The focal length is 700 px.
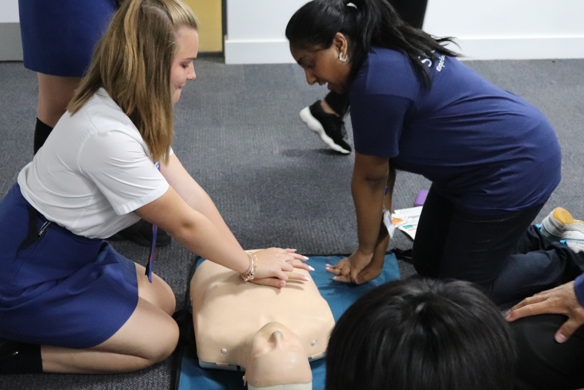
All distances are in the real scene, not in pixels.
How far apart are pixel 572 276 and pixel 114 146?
1.33 metres

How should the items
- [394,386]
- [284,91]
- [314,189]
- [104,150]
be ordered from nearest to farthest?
[394,386], [104,150], [314,189], [284,91]

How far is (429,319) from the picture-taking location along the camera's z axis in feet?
2.59

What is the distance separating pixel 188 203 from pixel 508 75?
2506 mm

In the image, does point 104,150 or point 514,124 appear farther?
point 514,124

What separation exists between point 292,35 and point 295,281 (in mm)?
596

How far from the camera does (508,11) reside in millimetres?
3938

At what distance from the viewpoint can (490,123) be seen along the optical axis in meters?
1.69

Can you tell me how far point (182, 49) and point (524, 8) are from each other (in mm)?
3033

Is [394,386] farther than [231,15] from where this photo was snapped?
No

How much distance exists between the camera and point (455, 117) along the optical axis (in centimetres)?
167

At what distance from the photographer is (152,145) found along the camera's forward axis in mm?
1452

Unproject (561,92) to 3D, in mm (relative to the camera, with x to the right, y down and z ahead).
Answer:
(1327, -506, 3528)

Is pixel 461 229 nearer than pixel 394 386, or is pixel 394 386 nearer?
pixel 394 386

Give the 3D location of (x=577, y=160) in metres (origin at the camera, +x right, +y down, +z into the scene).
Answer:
(1.12, -0.14, 2.82)

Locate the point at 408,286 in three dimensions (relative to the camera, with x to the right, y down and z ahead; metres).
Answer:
(0.14, 0.11, 0.83)

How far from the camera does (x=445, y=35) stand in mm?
3951

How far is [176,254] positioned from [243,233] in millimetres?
230

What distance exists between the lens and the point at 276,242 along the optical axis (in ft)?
7.24

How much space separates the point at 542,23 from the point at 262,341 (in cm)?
313

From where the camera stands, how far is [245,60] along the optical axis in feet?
12.9

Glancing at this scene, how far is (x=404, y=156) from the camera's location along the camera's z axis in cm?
173

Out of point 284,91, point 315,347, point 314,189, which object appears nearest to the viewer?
point 315,347
